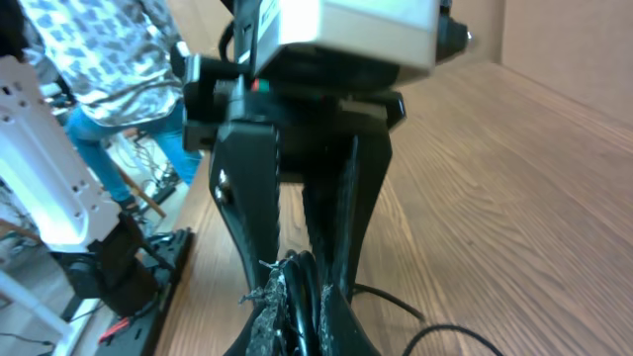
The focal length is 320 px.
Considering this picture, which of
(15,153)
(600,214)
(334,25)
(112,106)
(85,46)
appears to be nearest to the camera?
(334,25)

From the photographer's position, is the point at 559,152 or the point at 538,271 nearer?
the point at 538,271

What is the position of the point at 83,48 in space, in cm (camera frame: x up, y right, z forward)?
(44.1, -79.7, 109.9)

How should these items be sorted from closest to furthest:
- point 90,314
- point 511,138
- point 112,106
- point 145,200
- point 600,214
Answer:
point 600,214 → point 511,138 → point 112,106 → point 90,314 → point 145,200

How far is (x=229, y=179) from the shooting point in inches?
4.65

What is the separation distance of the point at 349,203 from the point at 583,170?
488mm

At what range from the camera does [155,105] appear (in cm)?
127.2

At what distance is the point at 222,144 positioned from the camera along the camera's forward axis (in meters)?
0.118

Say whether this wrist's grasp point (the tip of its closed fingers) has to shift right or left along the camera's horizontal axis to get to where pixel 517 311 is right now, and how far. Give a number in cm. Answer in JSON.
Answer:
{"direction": "right", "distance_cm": 20.9}

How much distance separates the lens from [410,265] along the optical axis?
0.407 meters

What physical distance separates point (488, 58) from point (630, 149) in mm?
479

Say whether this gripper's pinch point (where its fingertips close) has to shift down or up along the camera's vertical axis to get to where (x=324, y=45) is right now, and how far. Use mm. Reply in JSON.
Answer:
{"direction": "up", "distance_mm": 67}

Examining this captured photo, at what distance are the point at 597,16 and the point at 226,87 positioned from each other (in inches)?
25.90

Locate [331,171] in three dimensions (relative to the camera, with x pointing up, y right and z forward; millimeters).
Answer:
(2, 9, 161)

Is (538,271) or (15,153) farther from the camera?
(538,271)

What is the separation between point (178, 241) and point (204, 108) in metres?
0.468

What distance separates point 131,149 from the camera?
2.746m

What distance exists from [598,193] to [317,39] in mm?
506

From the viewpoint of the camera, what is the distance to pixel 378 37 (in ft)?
0.264

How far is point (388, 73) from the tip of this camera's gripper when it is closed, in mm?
70

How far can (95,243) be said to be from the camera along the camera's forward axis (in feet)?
1.147

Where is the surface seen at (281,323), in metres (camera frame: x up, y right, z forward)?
(-0.030, -0.007, 0.066)

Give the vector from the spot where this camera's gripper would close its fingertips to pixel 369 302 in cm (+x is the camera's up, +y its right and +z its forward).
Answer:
(-11.5, 6.6, 28.7)

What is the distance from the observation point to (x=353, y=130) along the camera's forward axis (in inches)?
5.54

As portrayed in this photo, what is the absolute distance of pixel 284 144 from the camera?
0.142m

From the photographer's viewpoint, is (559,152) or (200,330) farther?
(559,152)

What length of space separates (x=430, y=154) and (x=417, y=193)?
0.109 m
